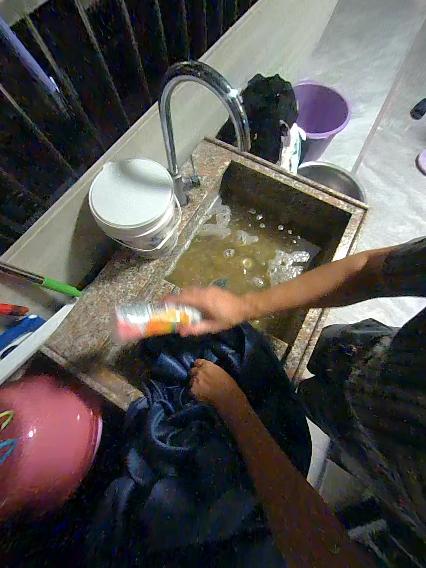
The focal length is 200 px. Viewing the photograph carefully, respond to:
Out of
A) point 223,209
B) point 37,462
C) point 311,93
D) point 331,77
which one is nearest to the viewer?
point 37,462

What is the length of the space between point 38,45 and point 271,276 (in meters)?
0.758

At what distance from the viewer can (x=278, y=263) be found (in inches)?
28.13

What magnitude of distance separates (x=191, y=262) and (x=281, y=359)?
45.9cm

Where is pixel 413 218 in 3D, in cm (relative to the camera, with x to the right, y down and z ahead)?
(157.4, -51.2, 158.4)

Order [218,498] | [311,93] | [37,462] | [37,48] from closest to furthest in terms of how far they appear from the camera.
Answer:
1. [218,498]
2. [37,48]
3. [37,462]
4. [311,93]

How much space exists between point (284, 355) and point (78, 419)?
0.561 meters

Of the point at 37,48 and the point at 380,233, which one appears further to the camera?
the point at 380,233

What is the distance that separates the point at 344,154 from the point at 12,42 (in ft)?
4.826

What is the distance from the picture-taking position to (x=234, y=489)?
0.314m

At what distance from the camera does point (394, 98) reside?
1.657 metres

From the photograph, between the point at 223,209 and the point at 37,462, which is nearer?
the point at 37,462

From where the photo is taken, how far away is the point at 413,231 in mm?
1552

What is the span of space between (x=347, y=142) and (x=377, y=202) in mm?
762

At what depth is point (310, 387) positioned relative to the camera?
459 mm

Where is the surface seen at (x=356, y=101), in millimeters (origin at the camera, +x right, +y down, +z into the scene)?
(921, -1173, 1299)

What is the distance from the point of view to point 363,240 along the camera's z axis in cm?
162.5

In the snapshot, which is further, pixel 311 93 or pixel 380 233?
pixel 380 233

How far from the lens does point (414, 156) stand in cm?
184.1

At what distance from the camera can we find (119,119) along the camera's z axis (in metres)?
0.612

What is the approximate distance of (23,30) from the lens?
1.147ft

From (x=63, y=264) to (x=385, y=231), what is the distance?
208.5cm

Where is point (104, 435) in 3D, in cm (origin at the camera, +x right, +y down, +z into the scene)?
(-28.8, 40.4, 53.9)
